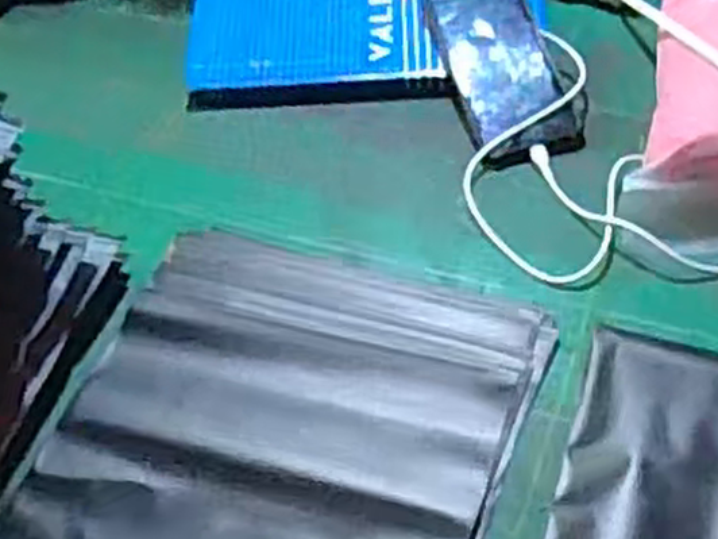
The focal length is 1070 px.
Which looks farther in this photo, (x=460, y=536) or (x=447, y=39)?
(x=447, y=39)

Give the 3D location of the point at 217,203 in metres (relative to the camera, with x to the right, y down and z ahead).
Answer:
(-0.098, -0.048, 0.782)

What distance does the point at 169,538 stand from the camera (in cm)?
63.8

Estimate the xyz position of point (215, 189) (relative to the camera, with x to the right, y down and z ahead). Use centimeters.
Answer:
(-10.0, -5.8, 78.8)

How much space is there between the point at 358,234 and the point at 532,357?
0.528 ft

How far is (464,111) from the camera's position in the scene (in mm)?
798

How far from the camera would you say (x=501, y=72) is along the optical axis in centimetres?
80.7

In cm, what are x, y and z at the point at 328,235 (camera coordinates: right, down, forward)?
(-2.0, -2.4, 76.8)

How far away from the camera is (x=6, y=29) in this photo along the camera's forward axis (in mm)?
859

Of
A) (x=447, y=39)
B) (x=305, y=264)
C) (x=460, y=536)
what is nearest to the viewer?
(x=460, y=536)

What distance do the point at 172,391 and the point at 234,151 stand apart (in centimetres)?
19.8

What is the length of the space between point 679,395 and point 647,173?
16.0 centimetres

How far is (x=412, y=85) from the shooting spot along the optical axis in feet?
2.694

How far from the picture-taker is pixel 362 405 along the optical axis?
2.222 ft

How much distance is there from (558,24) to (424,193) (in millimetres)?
201

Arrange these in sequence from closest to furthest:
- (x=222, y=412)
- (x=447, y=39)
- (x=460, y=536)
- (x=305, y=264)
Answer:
(x=460, y=536) → (x=222, y=412) → (x=305, y=264) → (x=447, y=39)

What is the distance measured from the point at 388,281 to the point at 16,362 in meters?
0.231

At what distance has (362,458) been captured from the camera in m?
0.656

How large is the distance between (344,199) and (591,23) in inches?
10.07

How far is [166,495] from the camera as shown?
652 millimetres

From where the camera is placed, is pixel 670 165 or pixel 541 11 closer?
pixel 670 165

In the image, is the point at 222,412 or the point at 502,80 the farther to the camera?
the point at 502,80

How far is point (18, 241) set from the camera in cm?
64.4
